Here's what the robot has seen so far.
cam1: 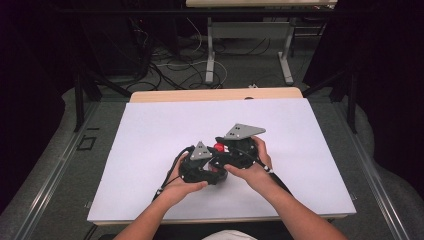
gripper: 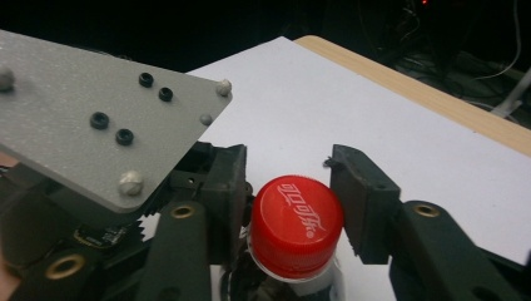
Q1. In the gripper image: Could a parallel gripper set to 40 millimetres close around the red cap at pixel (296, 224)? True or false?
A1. true

